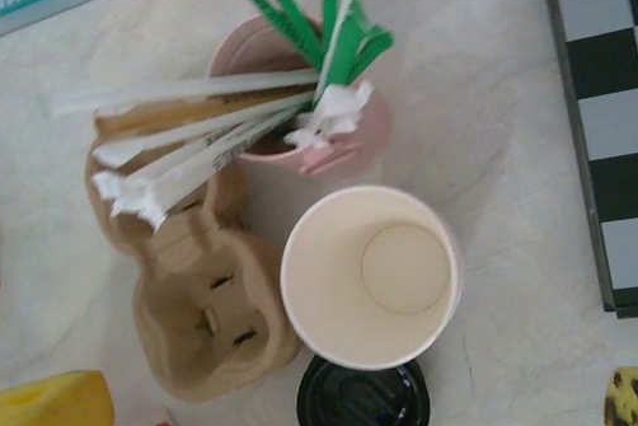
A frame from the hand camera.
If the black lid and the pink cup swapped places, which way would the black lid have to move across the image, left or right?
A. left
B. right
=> A
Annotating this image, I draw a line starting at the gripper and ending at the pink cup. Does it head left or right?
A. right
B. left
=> B
